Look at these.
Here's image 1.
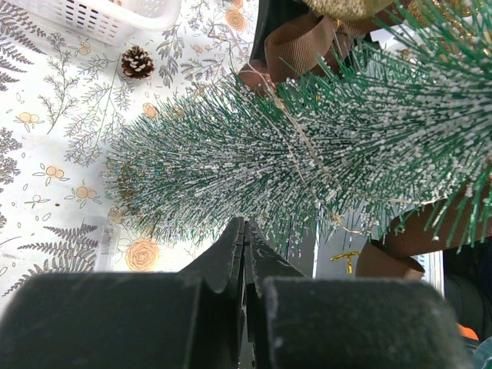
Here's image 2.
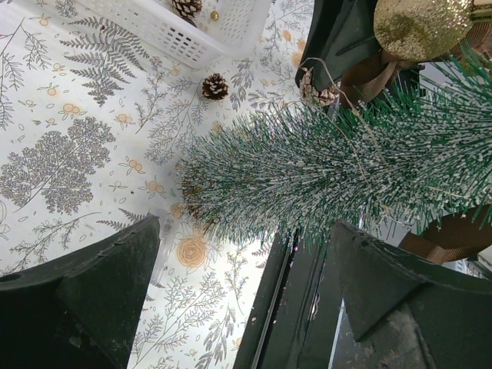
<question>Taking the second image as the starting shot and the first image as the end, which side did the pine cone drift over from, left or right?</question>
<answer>right</answer>
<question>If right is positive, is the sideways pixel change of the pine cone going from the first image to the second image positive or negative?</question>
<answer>positive</answer>
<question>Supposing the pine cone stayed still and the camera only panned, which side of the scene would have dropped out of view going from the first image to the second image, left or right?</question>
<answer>right</answer>
